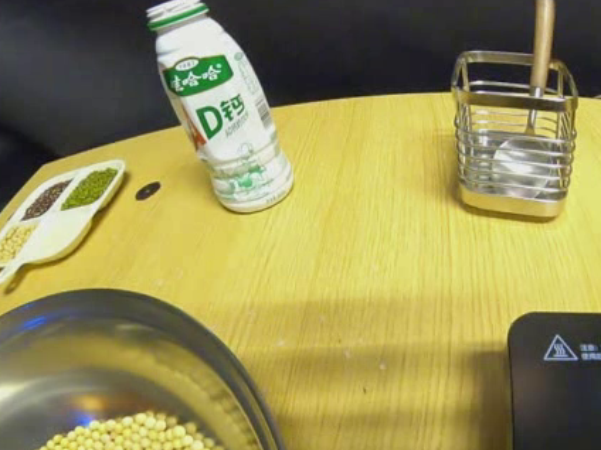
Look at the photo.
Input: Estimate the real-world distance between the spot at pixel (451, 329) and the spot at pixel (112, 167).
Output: It comes to 0.425 m.
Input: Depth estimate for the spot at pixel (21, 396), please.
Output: Its depth is about 0.212 m.
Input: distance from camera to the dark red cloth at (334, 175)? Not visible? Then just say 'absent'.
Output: absent
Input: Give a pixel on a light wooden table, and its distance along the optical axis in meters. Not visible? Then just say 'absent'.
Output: (382, 293), 0.271 m
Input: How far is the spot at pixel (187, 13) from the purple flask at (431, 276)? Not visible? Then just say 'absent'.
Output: absent
